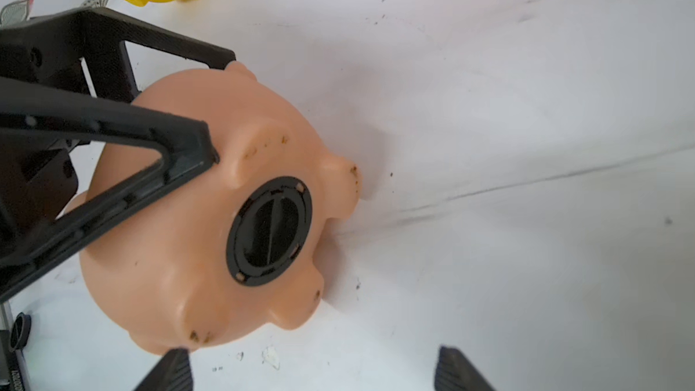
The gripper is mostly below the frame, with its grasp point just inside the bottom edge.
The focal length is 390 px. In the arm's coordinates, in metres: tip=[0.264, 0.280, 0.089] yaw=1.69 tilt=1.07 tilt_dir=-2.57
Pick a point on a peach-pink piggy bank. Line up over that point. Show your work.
Peach-pink piggy bank: pixel (204, 270)
Going straight down, the gripper lands at: (434, 368)
Error right in the image ~ -0.042 m
Error up in the image ~ 0.027 m
Image right, in the arm's axes = (cos(yaw), sin(yaw)) = (cos(1.69), sin(1.69)) = (-0.119, 0.993)
Image up, in the arm's axes = (-sin(yaw), cos(yaw)) = (-0.993, -0.119)
Move = error right * image right + error up * image up = -0.042 * (-0.119, 0.993) + 0.027 * (-0.993, -0.119) = (-0.022, -0.045) m
Target = tip + move = (0.264, 0.280) + (-0.022, -0.045) = (0.242, 0.235) m
Length of the move = sqrt((-0.022)**2 + (-0.045)**2) = 0.050 m
Already lined up (within 0.02 m)? 0.050 >= 0.02, so no
